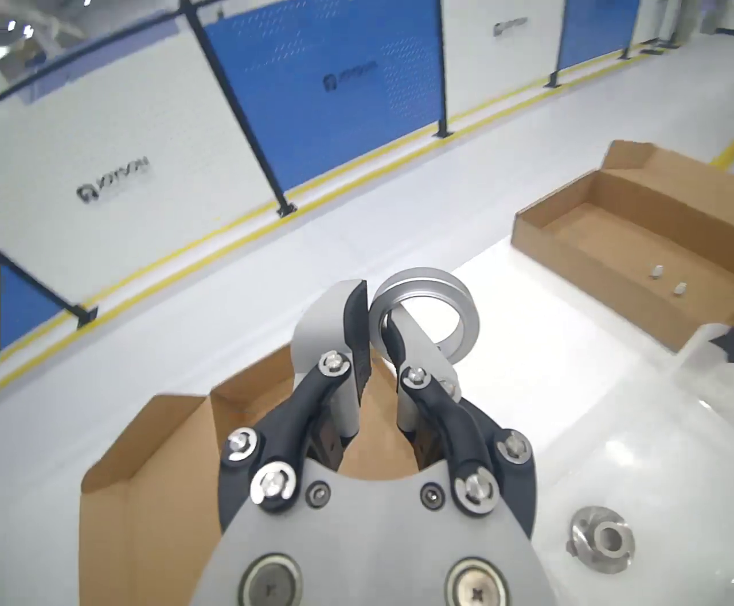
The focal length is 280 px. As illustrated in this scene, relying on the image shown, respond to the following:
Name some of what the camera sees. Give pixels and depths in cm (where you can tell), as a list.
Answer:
- silver metal ring (423,317)
- flanged metal hub (602,540): 22.6 cm

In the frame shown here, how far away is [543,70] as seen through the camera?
2209 millimetres

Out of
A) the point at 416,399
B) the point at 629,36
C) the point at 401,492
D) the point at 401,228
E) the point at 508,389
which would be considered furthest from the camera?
the point at 629,36

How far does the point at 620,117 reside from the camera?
182.8 cm

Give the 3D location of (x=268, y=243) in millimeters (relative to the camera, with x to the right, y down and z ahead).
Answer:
(-593, -383, 1709)

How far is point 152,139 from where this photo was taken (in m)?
1.305

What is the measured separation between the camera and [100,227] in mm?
1394

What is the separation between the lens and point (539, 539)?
249mm

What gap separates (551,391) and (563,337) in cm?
8.5

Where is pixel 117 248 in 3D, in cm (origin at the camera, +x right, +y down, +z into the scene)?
(-139.9, -31.4, 148.8)

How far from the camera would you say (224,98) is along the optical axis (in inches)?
53.58

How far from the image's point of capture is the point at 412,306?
1.498ft

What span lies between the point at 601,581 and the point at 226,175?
1988 millimetres

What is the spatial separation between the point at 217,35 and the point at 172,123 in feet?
1.530

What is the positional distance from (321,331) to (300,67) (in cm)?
189.4

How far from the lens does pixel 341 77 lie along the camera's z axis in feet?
5.139

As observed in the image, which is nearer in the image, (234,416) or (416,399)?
(416,399)

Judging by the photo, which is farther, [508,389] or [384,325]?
[508,389]
